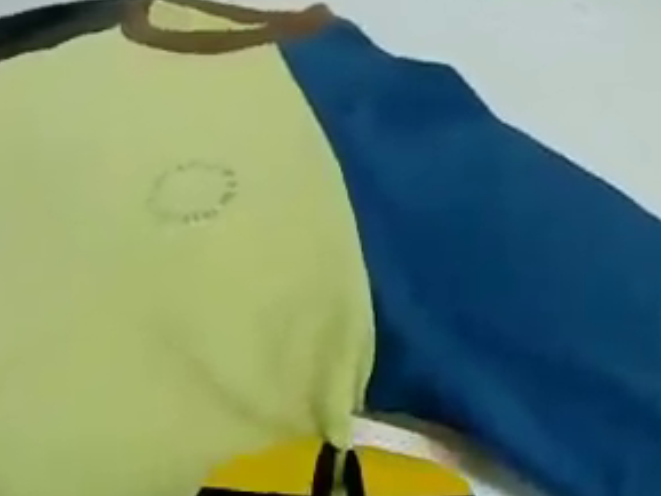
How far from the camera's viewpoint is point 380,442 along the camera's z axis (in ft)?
0.410

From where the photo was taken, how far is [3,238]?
0.160m

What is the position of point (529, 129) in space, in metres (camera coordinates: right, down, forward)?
(0.093, -0.054, 0.206)

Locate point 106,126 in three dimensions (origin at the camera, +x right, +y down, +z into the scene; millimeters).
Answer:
(-102, -54, 198)

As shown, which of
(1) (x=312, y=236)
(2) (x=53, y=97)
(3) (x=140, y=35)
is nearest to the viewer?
(1) (x=312, y=236)

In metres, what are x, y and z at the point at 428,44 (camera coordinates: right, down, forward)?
(0.055, -0.114, 0.250)

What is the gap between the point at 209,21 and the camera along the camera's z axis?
0.835ft

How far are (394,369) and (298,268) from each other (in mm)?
44

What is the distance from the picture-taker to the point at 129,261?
0.507 ft

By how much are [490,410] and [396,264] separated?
0.055 metres

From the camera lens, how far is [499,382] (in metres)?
0.131

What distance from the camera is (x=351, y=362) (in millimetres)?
130

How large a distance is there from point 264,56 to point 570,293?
180mm

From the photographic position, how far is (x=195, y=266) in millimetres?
154

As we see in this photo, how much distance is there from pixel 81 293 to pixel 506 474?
0.143m

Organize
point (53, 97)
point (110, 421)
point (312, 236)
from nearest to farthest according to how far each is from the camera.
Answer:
point (110, 421) < point (312, 236) < point (53, 97)

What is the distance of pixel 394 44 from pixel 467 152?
96 millimetres

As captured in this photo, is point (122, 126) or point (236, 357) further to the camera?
point (122, 126)

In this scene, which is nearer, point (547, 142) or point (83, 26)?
point (547, 142)

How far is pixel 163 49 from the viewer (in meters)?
0.237

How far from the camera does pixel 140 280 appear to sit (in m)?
0.150

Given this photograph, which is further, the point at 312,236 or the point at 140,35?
the point at 140,35

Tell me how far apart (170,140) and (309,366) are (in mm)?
115
